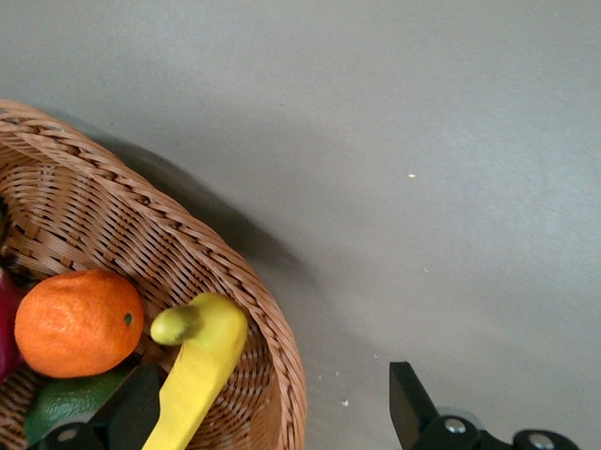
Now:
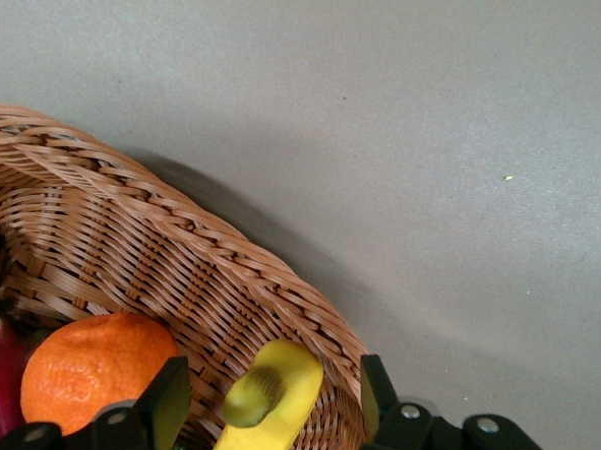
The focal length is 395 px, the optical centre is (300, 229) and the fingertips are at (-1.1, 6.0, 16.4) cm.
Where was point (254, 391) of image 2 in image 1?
[174, 318]
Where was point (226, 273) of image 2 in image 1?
[183, 243]
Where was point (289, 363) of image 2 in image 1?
[210, 305]
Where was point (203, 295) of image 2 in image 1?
[166, 260]
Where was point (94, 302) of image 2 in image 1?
[78, 261]
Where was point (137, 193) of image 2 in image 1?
[107, 174]
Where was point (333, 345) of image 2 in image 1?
[249, 298]
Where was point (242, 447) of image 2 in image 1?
[184, 378]
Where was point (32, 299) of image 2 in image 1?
[28, 257]
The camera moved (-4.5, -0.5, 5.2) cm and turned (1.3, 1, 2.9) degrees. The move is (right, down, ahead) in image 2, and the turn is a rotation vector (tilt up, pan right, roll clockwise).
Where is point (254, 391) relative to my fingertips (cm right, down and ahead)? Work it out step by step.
Same point in image 1: (174, 318)
Lens distortion: small
Corrected for the turn = (174, 318) rotated by (-1.3, -1, -2.9) degrees = (171, 335)
Parallax in x = 171 - 254 = -83 px
Pixels from centre = 171 - 300 = -129 px
Depth = (focal length · move right - pixels from centre · move ahead) / parallax = (395 · (-4.5) - (-129) · 5.2) / (-83) = (-1777.5 - (-670.8)) / (-83) = -1106.7 / (-83) = 13.3 cm
Right of the camera = (x - centre x) · depth / focal length = (254 - 300) · 13.3 / 395 = -1.5 cm
Down from the camera = (y - centre y) · depth / focal length = (391 - 229) · 13.3 / 395 = 5.5 cm
From the fingertips = (right, down, depth) - fingertips = (-1.5, 5.5, 13.3) - (-1.1, 6.0, 16.4) = (-0.4, -0.5, -3.1) cm
Between the fingers? maybe
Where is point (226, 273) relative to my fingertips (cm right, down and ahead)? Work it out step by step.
Same point in image 1: (183, 243)
Lens distortion: small
Corrected for the turn = (183, 243) rotated by (-1.3, -1, -2.9) degrees = (176, 258)
Parallax in x = 176 - 226 = -50 px
Pixels from centre = 176 - 300 = -124 px
Depth = (focal length · move right - pixels from centre · move ahead) / parallax = (395 · (-4.5) - (-124) · 5.2) / (-50) = (-1777.5 - (-644.8)) / (-50) = -1132.7 / (-50) = 22.7 cm
Right of the camera = (x - centre x) · depth / focal length = (226 - 300) · 22.7 / 395 = -4.3 cm
Down from the camera = (y - centre y) · depth / focal length = (273 - 229) · 22.7 / 395 = 2.5 cm
From the fingertips = (right, down, depth) - fingertips = (-4.3, 2.5, 22.7) - (-1.1, 6.0, 16.4) = (-3.2, -3.5, 6.3) cm
Between the fingers? no
